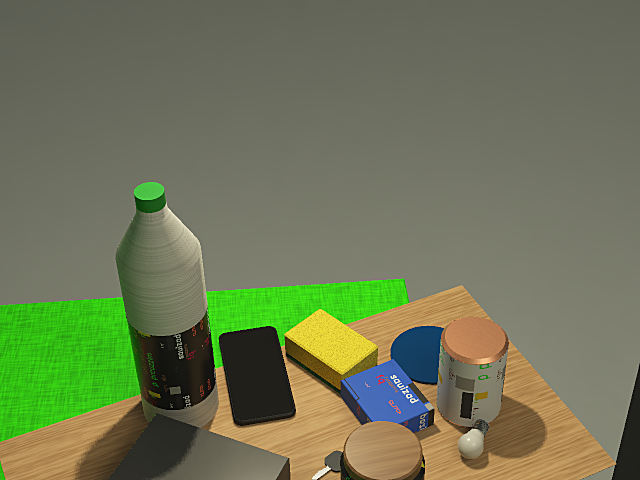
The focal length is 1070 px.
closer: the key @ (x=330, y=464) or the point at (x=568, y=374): the key @ (x=330, y=464)
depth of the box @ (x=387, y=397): 1.21 meters
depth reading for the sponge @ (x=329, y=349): 1.26 meters
